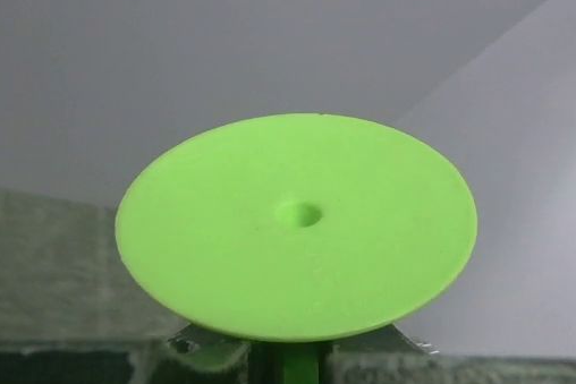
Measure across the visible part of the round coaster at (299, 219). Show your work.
Actual size ≈ 7.3 cm
Edge pixels: (117, 228), (475, 228)
Apparent size = 475 - 117 = 358 px
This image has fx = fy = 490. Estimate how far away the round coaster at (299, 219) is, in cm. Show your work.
Distance = focal length × actual size / apparent size = 490 × 7.3 / 358 = 10.0 cm
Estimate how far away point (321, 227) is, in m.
0.100
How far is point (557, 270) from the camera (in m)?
0.782
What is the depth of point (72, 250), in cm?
66.4
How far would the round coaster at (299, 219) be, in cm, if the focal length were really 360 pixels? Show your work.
Distance = focal length × actual size / apparent size = 360 × 7.3 / 358 = 7.3 cm
